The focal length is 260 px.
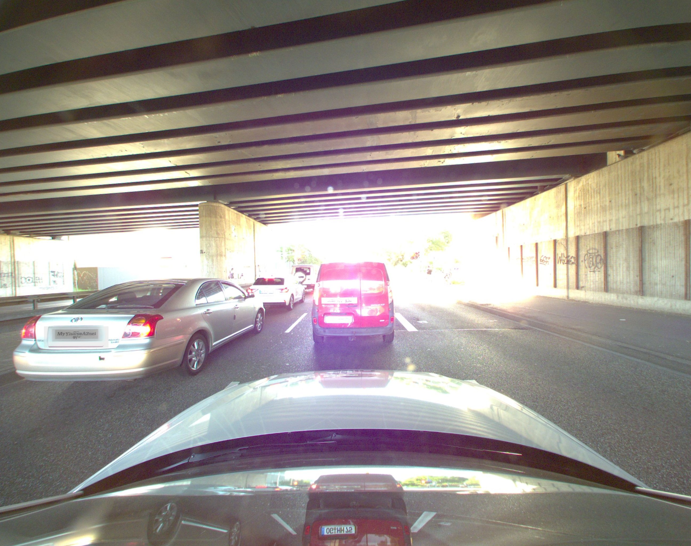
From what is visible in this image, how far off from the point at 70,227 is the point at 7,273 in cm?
600

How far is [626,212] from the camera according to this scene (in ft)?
26.2

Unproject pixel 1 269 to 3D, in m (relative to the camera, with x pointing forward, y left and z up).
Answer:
(19.07, 25.72, 0.12)

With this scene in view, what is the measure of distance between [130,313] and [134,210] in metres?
16.2

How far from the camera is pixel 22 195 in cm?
1164

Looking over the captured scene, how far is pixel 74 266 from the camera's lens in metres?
24.6

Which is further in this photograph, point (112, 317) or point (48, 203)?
point (48, 203)

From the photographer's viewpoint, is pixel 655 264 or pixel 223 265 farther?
pixel 223 265

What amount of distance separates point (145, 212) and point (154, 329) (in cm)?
1634

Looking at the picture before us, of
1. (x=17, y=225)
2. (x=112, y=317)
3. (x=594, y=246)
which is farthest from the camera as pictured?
(x=17, y=225)

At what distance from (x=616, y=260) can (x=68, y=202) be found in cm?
2555

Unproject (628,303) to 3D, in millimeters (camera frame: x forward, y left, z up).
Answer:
(7975, -8589, -964)

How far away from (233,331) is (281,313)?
14.7 ft

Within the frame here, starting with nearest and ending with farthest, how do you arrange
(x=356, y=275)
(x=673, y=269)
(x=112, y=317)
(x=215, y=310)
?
(x=112, y=317) → (x=215, y=310) → (x=356, y=275) → (x=673, y=269)

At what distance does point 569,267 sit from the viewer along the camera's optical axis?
10.2 meters

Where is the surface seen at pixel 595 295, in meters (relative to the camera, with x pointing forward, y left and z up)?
(9.09, -8.63, -0.82)

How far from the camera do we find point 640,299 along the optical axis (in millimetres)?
7651

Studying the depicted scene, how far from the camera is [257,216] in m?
17.2

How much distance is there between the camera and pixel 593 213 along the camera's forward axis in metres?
9.07

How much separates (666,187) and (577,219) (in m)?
2.79

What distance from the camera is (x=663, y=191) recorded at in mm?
7006

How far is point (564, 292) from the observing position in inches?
411

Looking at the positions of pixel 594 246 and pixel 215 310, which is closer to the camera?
pixel 215 310
